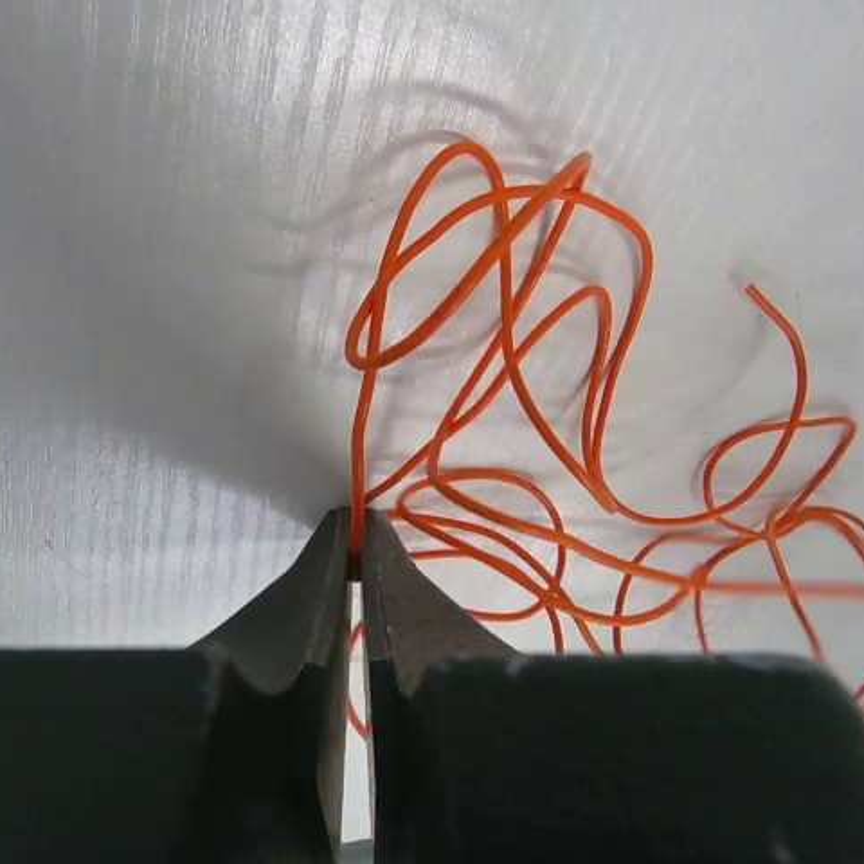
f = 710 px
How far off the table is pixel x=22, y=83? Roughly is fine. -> 0 centimeters
